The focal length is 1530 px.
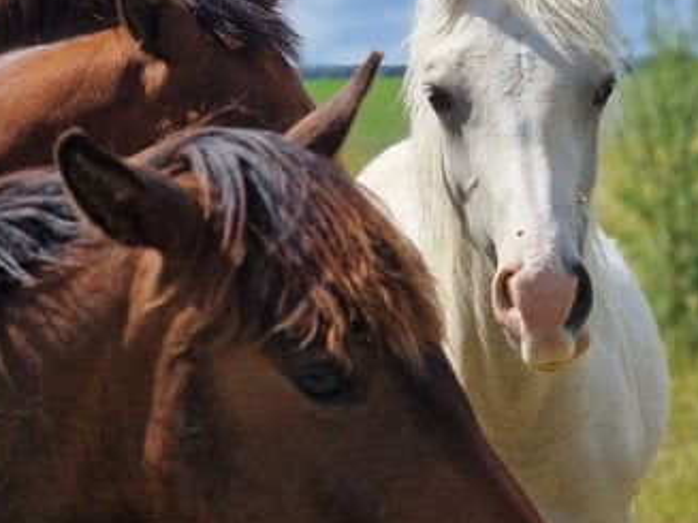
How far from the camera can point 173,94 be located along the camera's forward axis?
2.77 m

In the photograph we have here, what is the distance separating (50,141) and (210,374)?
1.21 m

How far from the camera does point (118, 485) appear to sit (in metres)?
1.75

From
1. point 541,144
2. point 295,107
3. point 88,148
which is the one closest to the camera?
point 88,148

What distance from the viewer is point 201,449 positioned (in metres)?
1.70

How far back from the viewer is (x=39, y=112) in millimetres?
2810

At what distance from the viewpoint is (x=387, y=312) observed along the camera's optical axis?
171 cm

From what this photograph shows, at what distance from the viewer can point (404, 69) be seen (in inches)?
106

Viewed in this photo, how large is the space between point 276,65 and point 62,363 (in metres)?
1.22

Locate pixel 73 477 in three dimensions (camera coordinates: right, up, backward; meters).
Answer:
(-0.32, -0.25, -1.75)

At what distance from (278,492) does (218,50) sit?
1.32m

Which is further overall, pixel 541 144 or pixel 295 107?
pixel 295 107

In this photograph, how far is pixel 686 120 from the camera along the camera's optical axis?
22.9 ft

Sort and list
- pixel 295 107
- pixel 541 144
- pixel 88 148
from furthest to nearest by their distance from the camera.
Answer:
pixel 295 107 > pixel 541 144 > pixel 88 148

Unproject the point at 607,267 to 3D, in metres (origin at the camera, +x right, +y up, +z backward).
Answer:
(0.49, -0.01, -2.93)

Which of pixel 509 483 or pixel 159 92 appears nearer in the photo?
pixel 509 483

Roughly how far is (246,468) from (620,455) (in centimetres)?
123

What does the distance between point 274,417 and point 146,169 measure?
1.02 feet

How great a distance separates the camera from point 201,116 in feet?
8.70

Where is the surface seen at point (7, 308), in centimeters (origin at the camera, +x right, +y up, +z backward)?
(-40, -5, -178)

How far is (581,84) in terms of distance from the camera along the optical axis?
96.3 inches

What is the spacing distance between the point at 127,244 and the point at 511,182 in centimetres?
78

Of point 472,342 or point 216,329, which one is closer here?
point 216,329
